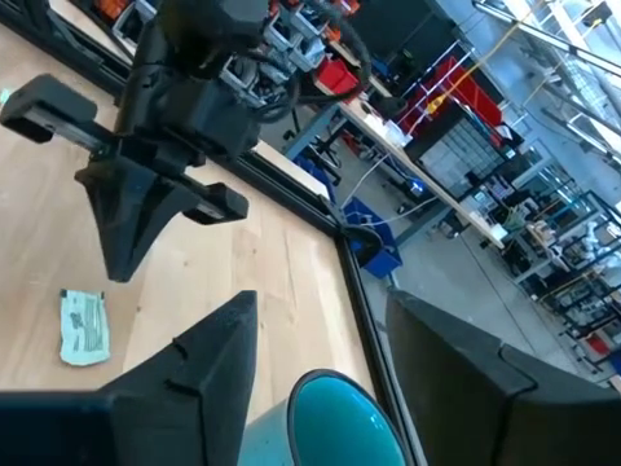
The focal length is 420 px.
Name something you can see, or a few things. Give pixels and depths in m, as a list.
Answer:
- packet (86, 322): 0.289 m

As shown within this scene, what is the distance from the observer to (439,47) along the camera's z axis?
416.4 centimetres

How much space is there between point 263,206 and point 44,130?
1.188ft

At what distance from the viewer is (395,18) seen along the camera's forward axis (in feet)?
12.946

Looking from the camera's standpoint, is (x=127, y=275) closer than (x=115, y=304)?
Yes

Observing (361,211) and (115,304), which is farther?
(361,211)

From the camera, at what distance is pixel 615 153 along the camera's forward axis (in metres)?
4.992

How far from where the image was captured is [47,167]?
358 millimetres

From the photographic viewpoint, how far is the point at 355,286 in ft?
2.034

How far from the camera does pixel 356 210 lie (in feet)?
10.004

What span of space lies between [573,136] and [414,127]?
3552mm

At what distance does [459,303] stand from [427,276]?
0.425 m

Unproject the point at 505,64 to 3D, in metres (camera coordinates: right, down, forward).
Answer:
(2.181, -1.901, 4.867)

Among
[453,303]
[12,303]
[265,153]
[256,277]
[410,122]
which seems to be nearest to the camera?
[12,303]

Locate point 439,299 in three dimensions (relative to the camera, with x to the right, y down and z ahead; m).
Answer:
(1.038, 0.544, 3.482)

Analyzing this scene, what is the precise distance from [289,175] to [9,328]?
503 millimetres

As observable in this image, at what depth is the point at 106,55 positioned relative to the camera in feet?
1.698

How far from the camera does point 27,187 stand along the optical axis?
12.94 inches
